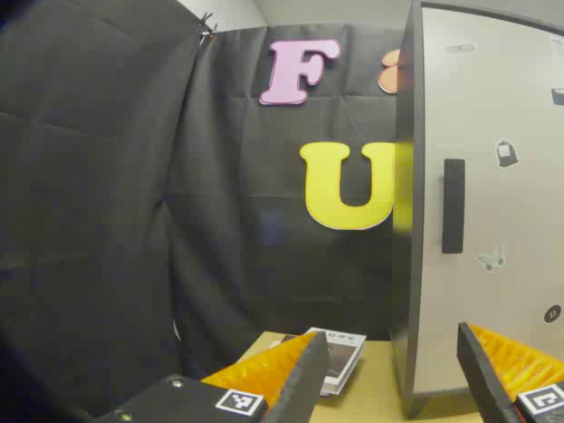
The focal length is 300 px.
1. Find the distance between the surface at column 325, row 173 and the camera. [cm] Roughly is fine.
93
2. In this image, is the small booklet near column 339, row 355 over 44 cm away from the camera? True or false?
true
